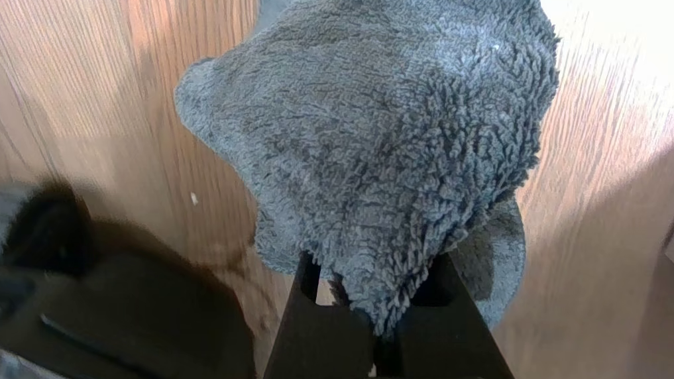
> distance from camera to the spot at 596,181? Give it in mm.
It's 508 mm away.
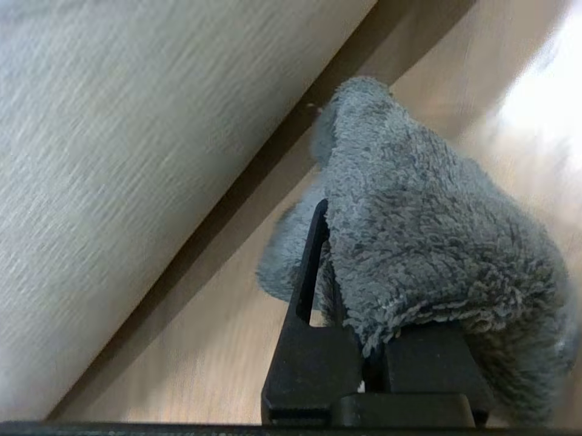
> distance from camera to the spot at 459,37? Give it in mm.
It's 156 mm away.
